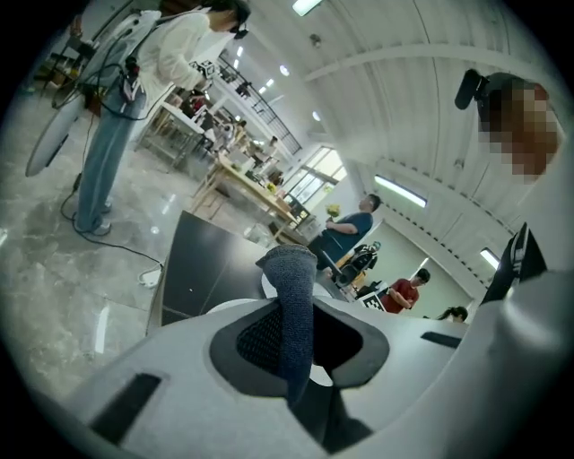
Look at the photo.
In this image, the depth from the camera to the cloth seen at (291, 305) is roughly 0.09 metres.
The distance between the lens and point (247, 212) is 3.12 metres.
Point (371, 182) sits 3.74 metres from the camera.
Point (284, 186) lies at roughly 7.78 metres from the camera.
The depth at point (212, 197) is 2.17 metres.
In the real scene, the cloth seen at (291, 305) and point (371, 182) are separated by 4.71 metres, point to point.
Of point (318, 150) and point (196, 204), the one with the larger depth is point (318, 150).
